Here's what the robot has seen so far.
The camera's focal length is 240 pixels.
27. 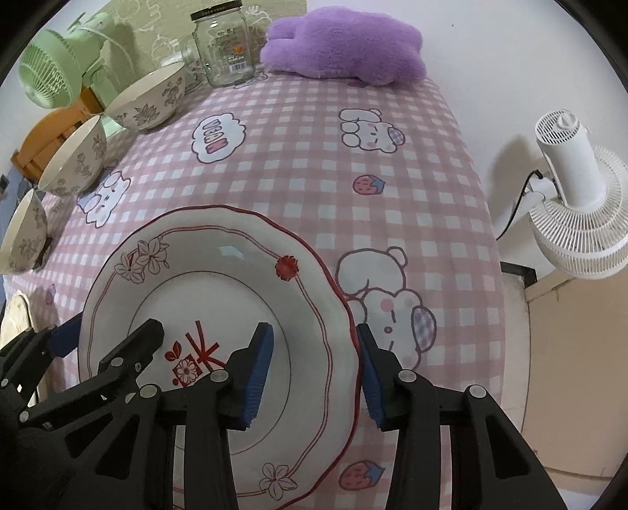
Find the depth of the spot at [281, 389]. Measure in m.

It's about 0.115 m away.

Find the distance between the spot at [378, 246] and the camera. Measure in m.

Somewhere near 0.155 m.

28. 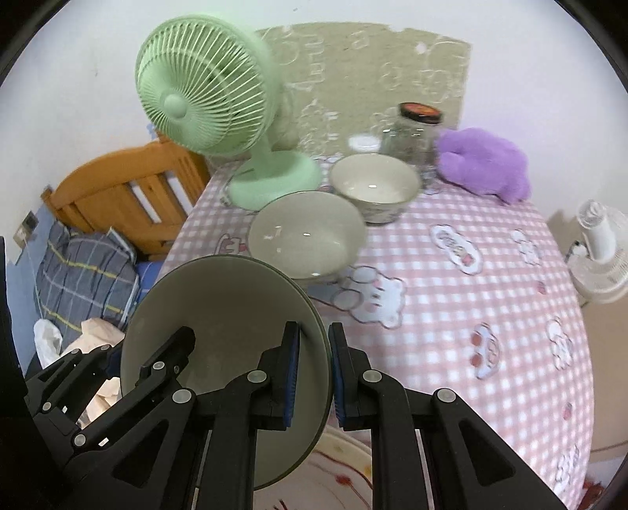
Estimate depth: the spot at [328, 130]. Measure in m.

Roughly 0.420 m from the viewpoint.

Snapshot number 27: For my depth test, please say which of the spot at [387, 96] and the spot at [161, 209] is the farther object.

The spot at [387, 96] sits farther back.

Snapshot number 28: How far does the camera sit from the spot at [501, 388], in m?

It's roughly 0.188 m from the lens.

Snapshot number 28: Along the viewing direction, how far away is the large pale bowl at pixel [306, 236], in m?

The large pale bowl at pixel [306, 236] sits about 0.292 m away.

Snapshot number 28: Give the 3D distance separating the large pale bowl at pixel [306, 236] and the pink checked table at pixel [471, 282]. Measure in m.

Straight line: 0.226 m.

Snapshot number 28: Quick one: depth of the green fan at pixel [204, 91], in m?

Around 0.177 m.

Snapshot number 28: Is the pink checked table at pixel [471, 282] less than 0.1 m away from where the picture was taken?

No

